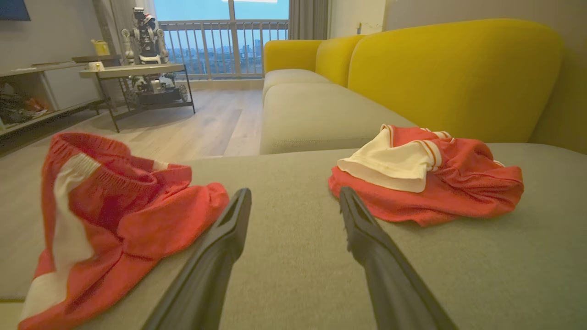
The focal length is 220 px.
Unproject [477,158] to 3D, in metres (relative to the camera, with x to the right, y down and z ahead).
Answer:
(0.256, -0.023, 0.305)

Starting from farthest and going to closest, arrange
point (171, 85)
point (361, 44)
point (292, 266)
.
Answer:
point (171, 85) → point (361, 44) → point (292, 266)

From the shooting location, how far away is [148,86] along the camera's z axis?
8.513 feet

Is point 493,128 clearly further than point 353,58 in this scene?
No

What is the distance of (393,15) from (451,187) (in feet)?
5.748

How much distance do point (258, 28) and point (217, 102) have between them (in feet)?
5.547

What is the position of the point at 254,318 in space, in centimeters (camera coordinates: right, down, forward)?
(-3.4, 12.8, 19.7)

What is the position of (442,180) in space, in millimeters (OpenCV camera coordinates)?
(213, 8, 317)

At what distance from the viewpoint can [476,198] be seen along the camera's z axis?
0.297 metres

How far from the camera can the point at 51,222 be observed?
18.7 centimetres

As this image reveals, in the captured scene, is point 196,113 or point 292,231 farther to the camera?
point 196,113

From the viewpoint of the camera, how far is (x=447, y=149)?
0.316 m

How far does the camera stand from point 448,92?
70.0 cm

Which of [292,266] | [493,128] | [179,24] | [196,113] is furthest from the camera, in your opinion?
[179,24]

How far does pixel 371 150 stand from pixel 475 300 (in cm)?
21.9

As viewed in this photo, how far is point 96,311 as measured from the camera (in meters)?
0.191

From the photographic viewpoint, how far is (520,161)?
0.437 meters

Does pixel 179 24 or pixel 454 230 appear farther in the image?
pixel 179 24

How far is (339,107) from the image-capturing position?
902mm

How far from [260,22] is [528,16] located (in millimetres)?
3568

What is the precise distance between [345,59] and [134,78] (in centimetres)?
230.1

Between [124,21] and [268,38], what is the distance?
77.10 inches

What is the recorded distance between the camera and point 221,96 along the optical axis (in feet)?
9.999
